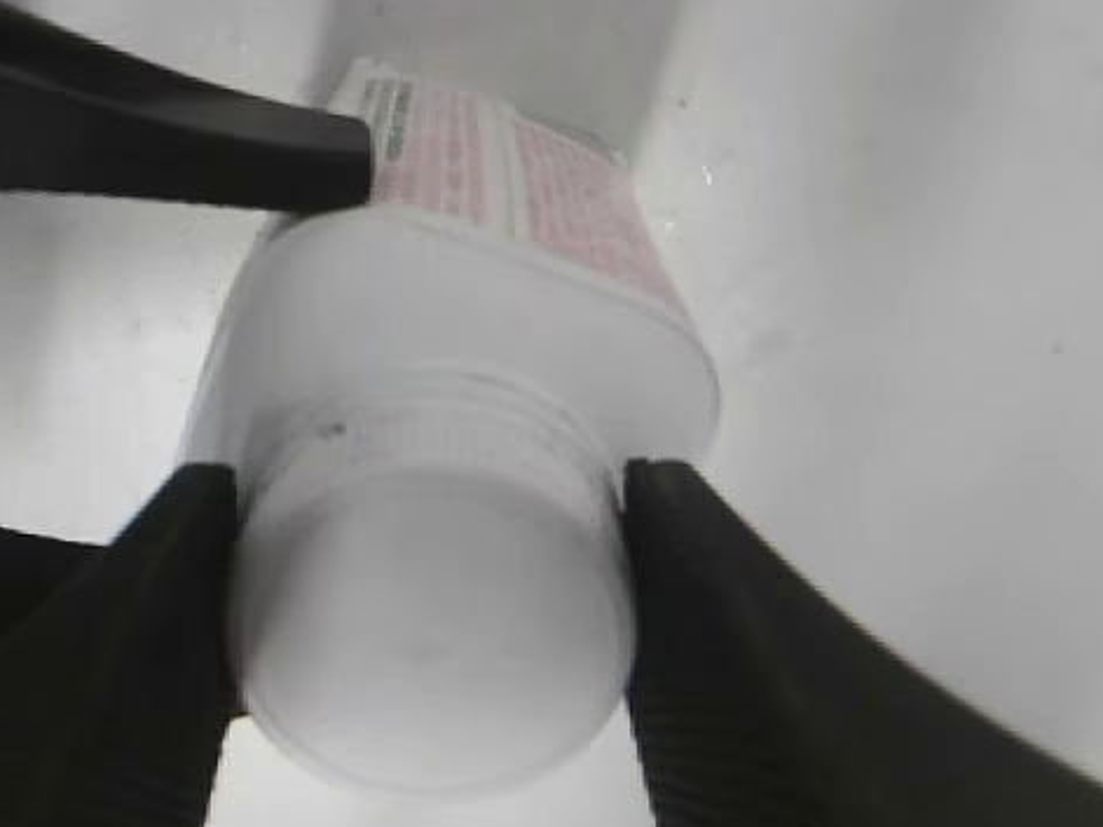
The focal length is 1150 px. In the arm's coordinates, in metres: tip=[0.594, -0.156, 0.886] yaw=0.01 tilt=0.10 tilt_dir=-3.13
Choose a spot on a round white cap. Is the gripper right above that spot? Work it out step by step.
Round white cap: at (429, 622)
Going straight down, the gripper lands at: (434, 552)
Gap right in the image ≈ 0.000 m
Gap up in the image ≈ 0.004 m
Image right, in the arm's axes = (cos(yaw), sin(yaw)) = (cos(0.01), sin(0.01)) = (1.000, 0.010)
Image up, in the arm's axes = (-sin(yaw), cos(yaw)) = (-0.010, 1.000)
Move = gap right · image right + gap up · image up = 0.000 · (1.000, 0.010) + 0.004 · (-0.010, 1.000) = (0.000, 0.004) m
Goal = tip + move = (0.594, -0.156) + (0.000, 0.004) = (0.594, -0.152) m
Distance to move = √(0.000² + 0.004²) = 0.004 m
Lined up (within 0.02 m)? 0.004 < 0.02, so yes
